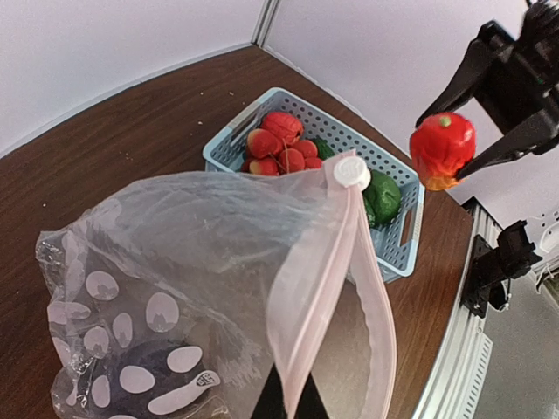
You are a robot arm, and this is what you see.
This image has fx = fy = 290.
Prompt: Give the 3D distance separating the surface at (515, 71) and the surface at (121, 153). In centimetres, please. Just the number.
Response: 46.9

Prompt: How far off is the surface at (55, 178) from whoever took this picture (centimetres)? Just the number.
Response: 32.4

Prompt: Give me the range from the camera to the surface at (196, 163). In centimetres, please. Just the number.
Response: 41.9

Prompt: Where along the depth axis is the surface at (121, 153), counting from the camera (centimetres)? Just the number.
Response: 38.3

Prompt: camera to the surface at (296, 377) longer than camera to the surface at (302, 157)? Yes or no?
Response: no

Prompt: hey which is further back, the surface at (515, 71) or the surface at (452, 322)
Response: surface at (452, 322)

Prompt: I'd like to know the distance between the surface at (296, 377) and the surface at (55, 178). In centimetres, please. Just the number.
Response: 42.6

